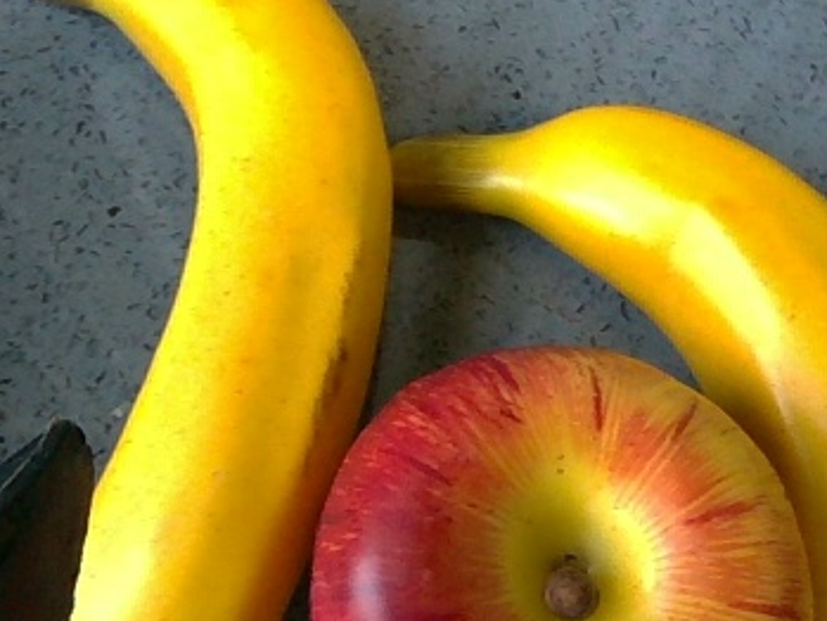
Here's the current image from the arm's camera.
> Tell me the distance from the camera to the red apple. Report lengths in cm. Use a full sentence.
Relative to the camera, the red apple sits at a depth of 12.3 cm.
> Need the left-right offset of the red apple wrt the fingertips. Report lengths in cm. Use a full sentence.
To be in line with the red apple, the fingertips should slide 1.5 cm right.
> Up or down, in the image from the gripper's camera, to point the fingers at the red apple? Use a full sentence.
As shown by the wrist cam, the gripper reaches the red apple in aim by moving down.
